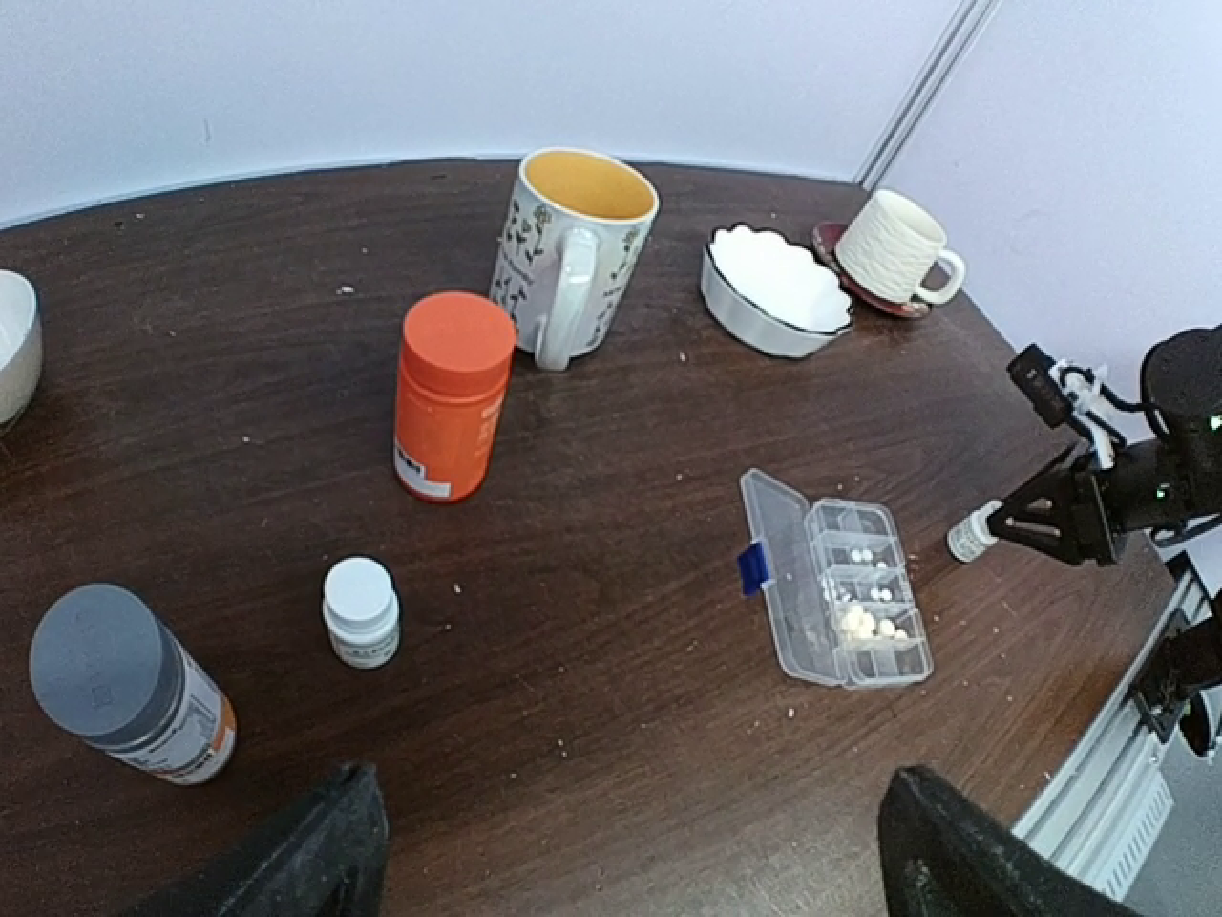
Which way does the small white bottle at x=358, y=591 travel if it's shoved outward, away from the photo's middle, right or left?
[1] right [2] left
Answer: 2
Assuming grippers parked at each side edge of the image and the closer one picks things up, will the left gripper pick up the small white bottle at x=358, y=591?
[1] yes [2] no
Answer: 1
